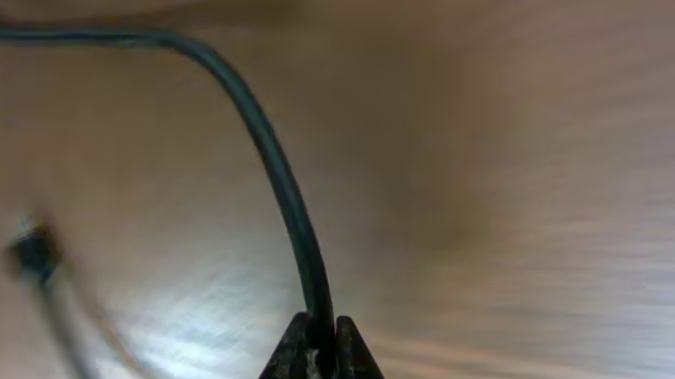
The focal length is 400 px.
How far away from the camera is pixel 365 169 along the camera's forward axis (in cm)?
11.4

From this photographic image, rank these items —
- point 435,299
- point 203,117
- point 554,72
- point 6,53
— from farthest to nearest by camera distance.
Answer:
point 6,53 > point 203,117 > point 435,299 > point 554,72

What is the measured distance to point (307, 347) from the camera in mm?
76

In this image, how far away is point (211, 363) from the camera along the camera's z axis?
152 millimetres

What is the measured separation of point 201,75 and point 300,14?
0.131 feet

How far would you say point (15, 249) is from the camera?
191 mm

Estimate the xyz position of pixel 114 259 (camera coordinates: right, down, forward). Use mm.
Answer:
(-94, 29, 164)

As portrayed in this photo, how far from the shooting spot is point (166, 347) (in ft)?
0.528

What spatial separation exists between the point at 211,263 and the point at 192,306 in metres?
0.022

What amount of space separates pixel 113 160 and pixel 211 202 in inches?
1.96

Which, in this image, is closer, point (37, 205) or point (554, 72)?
point (554, 72)

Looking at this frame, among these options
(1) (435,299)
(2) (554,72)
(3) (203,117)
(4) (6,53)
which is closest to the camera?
(2) (554,72)

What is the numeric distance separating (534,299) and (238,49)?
0.110 metres

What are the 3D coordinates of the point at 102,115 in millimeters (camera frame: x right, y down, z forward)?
(-91, -29, 152)

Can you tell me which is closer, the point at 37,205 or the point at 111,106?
the point at 111,106

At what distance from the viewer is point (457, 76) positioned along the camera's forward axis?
10.0 centimetres

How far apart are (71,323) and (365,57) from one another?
18.4 centimetres

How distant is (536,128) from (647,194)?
0.027 metres

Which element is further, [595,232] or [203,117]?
[203,117]

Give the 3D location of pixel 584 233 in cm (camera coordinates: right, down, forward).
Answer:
(5.9, 1.0, 9.5)

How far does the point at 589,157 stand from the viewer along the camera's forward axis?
92 millimetres

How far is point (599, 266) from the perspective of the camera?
95 millimetres

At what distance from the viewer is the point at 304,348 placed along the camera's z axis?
7.5cm
